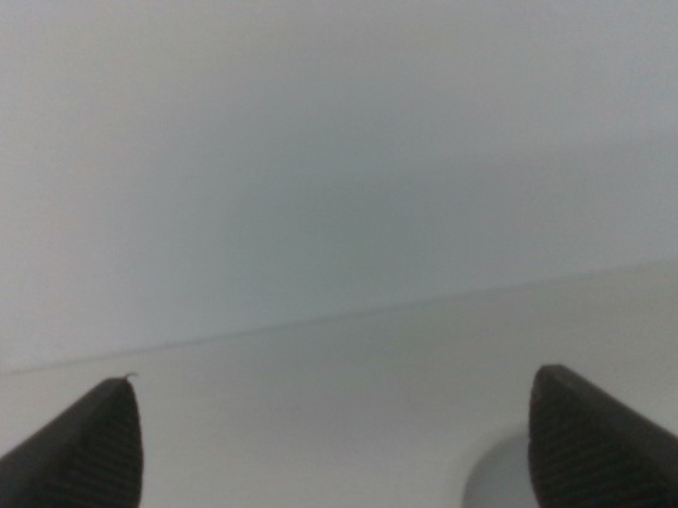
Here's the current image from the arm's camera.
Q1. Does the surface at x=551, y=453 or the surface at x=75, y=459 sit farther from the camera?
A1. the surface at x=551, y=453

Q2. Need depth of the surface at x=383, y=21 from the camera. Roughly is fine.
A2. 55 centimetres

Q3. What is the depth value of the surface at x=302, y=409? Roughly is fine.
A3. 60 centimetres

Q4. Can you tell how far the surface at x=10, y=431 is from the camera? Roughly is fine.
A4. 59 centimetres

